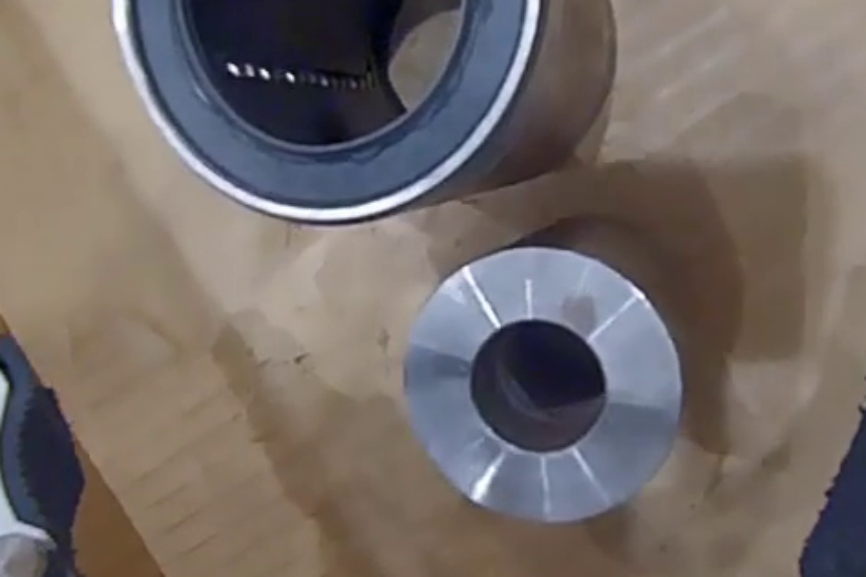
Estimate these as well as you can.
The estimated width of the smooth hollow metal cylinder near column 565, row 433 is 1.5in.
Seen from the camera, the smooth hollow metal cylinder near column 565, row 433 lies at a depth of 4.6in.
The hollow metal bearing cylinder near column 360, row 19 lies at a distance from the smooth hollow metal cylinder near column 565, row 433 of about 3.1in.
